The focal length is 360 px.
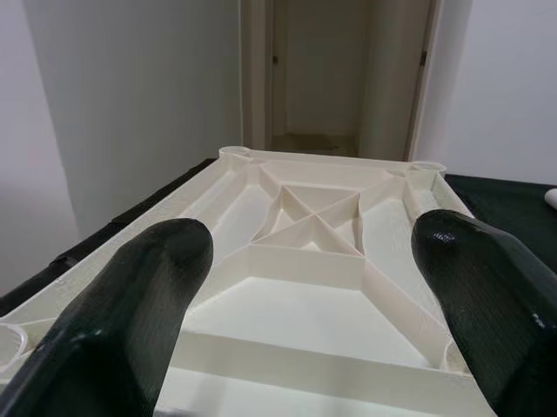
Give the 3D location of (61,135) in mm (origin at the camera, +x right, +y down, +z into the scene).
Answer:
(-432, -142, 676)

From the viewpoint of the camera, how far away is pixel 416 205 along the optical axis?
0.40 m

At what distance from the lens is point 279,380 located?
18.5 cm

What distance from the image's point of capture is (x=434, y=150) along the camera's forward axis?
0.76m

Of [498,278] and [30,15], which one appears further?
[30,15]

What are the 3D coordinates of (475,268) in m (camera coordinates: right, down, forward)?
(0.041, 0.013, 0.074)

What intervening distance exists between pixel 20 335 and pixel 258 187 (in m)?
0.32

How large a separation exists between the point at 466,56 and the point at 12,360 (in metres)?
0.75

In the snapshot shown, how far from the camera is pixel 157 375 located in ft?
0.23

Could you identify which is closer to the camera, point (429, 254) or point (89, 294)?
point (89, 294)

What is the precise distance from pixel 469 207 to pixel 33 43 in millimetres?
729

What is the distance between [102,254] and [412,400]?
21.0 centimetres

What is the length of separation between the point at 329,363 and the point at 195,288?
110 mm

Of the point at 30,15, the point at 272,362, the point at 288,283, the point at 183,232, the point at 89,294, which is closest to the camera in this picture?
the point at 89,294

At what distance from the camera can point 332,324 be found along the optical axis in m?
0.24

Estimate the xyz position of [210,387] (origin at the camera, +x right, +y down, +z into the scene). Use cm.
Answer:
(-3.8, 9.3, 18.0)

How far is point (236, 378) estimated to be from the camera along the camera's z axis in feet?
0.61

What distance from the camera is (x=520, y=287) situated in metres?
0.06

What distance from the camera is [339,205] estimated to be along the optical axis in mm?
356

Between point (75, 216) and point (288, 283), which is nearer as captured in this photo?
point (288, 283)

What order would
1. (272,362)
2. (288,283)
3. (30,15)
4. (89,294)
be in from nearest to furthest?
(89,294) < (272,362) < (288,283) < (30,15)

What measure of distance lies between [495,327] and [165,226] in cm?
7.5

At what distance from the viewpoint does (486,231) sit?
7.9cm
